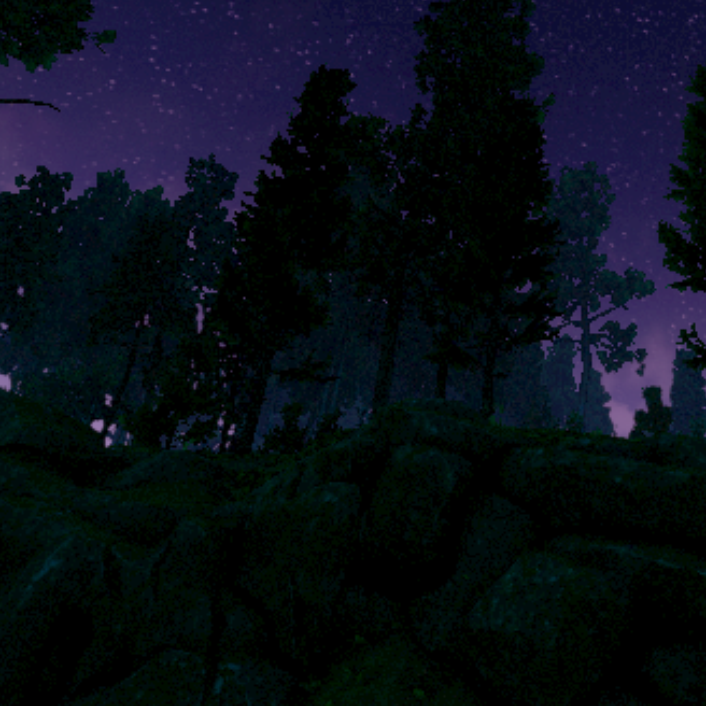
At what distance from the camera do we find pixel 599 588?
1085cm

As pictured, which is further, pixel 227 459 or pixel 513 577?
pixel 227 459

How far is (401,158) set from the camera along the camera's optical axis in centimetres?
4743

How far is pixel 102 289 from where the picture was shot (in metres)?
66.2

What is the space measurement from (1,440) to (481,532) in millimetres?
14474

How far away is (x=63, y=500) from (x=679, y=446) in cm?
1433

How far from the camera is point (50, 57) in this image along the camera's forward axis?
52553 millimetres

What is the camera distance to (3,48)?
52.4 m

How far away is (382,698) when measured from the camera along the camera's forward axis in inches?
508

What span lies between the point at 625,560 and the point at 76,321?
82.9 m

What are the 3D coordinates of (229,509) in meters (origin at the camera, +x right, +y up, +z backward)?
(-2.81, -3.60, -18.40)

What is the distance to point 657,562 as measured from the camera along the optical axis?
1086cm

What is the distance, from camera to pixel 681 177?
20033 millimetres

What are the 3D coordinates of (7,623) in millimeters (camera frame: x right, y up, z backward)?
(-6342, -4899, -15459)

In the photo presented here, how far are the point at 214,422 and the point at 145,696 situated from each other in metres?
22.6

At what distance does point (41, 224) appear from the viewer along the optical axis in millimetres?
73617

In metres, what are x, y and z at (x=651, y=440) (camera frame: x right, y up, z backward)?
(6.55, -1.88, -14.75)

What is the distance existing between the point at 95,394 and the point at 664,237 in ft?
223

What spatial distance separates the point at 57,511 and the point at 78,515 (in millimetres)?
465
